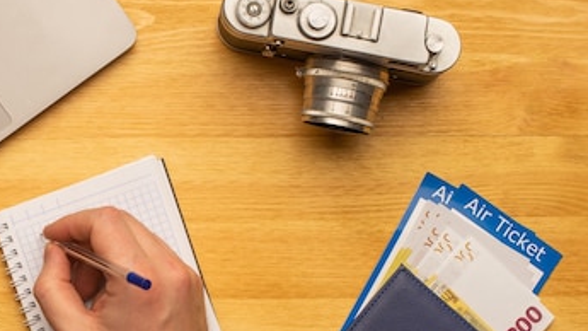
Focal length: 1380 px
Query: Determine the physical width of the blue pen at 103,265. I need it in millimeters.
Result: Around 7 millimeters across.
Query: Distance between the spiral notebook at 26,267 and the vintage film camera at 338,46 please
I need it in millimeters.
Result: It comes to 230 millimeters.
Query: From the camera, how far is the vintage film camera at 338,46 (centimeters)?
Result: Depth: 82.1 centimeters.
